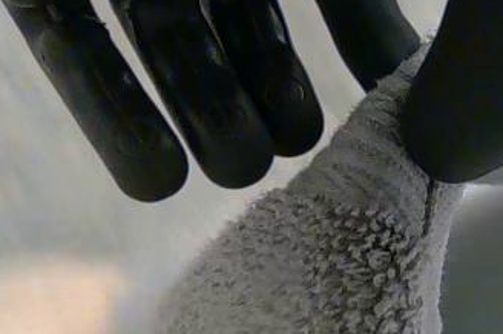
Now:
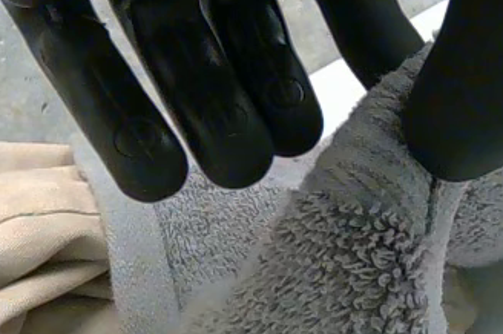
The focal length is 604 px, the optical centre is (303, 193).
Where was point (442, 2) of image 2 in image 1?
out of view
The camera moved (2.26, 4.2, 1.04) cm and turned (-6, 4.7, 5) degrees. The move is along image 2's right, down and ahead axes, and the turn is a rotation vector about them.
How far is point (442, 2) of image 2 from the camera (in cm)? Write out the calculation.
In image 1: out of view, so can't triangulate
Estimated depth: about 74.4 cm
